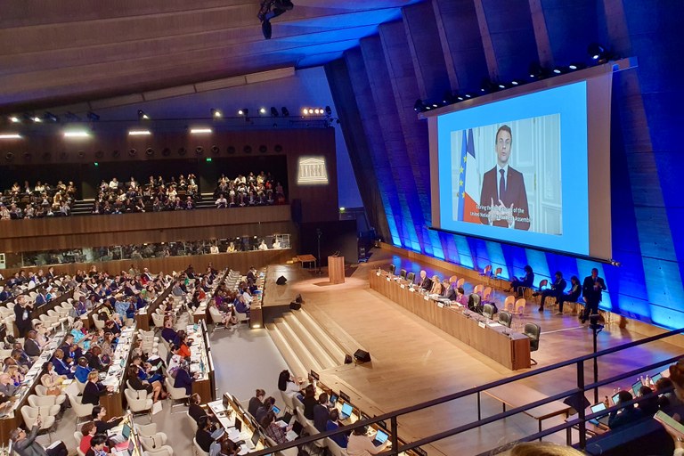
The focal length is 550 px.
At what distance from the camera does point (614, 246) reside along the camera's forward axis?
34.4ft

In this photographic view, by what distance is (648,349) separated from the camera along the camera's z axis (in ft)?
29.9

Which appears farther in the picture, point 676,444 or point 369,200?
point 369,200

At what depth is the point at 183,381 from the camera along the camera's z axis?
32.1 feet

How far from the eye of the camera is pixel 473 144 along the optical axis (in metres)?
13.7

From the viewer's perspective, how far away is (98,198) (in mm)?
22594

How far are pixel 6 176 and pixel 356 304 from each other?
17649 mm

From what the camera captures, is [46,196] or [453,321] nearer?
[453,321]

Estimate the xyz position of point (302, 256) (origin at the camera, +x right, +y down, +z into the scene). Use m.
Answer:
(-1.56, 1.10, 21.72)

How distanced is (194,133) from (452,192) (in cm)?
1219

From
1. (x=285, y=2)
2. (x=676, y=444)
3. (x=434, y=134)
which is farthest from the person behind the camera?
(x=434, y=134)

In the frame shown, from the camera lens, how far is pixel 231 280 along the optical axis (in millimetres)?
19953

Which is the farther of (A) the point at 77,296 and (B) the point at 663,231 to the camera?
(A) the point at 77,296

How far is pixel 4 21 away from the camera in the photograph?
962 cm

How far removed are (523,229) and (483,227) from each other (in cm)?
174

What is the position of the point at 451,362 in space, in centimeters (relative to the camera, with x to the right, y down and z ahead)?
(188, 229, 945)

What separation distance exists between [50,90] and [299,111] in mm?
11820

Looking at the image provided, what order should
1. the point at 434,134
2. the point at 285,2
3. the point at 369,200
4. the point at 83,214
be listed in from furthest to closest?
the point at 369,200
the point at 83,214
the point at 434,134
the point at 285,2

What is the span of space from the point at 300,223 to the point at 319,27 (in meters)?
9.13

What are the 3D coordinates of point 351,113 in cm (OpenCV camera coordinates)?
(41, -499, 2405)

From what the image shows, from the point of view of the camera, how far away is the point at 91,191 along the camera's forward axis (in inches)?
966

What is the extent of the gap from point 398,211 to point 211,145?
8.21 meters

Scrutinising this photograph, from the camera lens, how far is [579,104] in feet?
32.3
